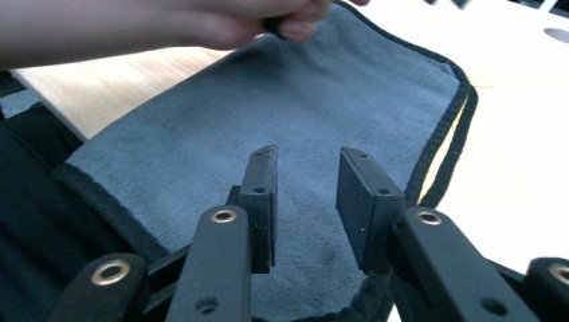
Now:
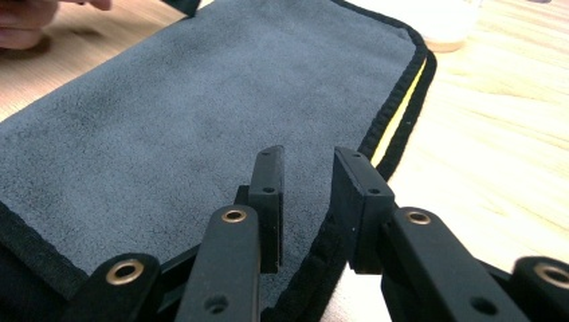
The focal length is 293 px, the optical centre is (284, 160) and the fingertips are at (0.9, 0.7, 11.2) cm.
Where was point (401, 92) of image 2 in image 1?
[447, 123]
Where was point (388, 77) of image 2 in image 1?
[435, 108]
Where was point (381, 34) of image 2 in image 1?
[426, 67]
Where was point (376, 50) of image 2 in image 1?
[422, 82]
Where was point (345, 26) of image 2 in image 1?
[392, 58]
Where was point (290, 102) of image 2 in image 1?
[348, 126]
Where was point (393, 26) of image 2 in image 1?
[437, 60]
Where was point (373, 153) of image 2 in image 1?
[424, 178]
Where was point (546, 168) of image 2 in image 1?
out of view
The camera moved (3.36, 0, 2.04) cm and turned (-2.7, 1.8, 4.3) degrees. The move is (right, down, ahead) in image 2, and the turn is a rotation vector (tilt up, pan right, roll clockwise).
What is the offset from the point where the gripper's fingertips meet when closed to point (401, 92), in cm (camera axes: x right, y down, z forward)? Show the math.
In image 1: (447, 123)
Lens distortion: small
Corrected for the turn = (447, 123) rotated by (2.7, -1.8, -4.3) degrees = (433, 98)
Parallax in x = 433 - 401 = 32 px
Pixels from centre = 433 - 284 = 149 px
Depth = (focal length × move right - pixels from centre × move ahead) / parallax = (293 × 3.36 - 149 × 2.04) / 32 = (984.48 - 303.96) / 32 = 680.52 / 32 = 21.3 cm
Right of the camera ≈ 8.6 cm
Down from the camera ≈ -5.0 cm
Offset = (right, down, depth) - fingertips = (8.6, -5.0, 21.3) - (0.9, 0.7, 11.2) = (7.7, -5.7, 10.1) cm
Would the fingertips close on that exact spot? no
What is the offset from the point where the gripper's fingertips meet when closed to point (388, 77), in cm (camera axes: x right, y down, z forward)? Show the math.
In image 1: (435, 108)
Lens distortion: small
Corrected for the turn = (435, 108) rotated by (2.7, -1.8, -4.3) degrees = (420, 84)
Parallax in x = 420 - 388 = 32 px
Pixels from centre = 420 - 284 = 136 px
Depth = (focal length × move right - pixels from centre × move ahead) / parallax = (293 × 3.36 - 136 × 2.04) / 32 = (984.48 - 277.44) / 32 = 707.04 / 32 = 22.1 cm
Right of the camera ≈ 7.9 cm
Down from the camera ≈ -6.4 cm
Offset = (right, down, depth) - fingertips = (7.9, -6.4, 22.1) - (0.9, 0.7, 11.2) = (7.0, -7.1, 10.9) cm
Would the fingertips close on that exact spot? no
